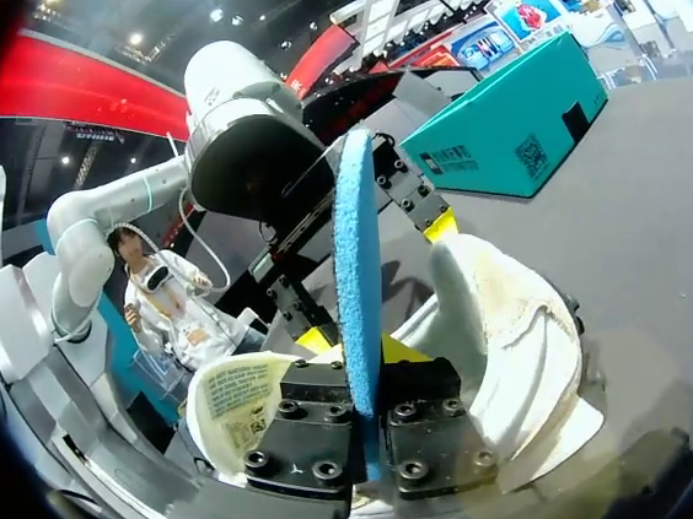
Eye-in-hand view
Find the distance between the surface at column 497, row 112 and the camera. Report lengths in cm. Looks like 22 centimeters.
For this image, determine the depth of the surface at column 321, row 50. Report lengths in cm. Depth: 478 centimeters.
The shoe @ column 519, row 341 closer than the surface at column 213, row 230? Yep
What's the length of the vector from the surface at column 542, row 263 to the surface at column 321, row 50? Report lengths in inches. It comes to 269 inches.
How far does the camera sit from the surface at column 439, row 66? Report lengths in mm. It's about 2094 millimeters away.
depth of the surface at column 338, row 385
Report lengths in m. Depth: 0.08 meters.
